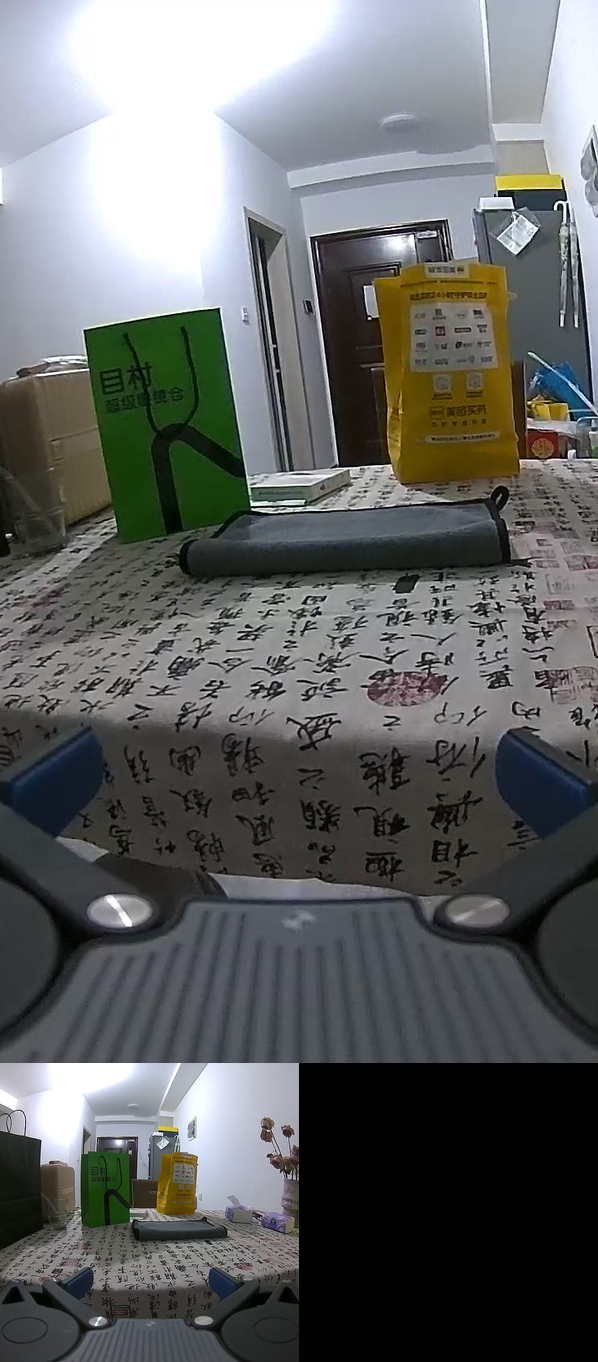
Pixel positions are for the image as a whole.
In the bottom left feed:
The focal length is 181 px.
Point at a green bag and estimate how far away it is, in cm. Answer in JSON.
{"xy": [105, 1189], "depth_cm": 62.2}
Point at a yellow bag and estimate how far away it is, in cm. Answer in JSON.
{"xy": [178, 1183], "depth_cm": 84.2}
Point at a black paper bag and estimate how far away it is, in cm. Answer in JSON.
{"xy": [4, 1189], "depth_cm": 36.7}
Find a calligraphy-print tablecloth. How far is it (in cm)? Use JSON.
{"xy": [128, 1264], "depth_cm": 36.3}
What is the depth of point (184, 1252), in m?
0.432
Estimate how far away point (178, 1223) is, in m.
0.669
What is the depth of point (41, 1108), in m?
2.360
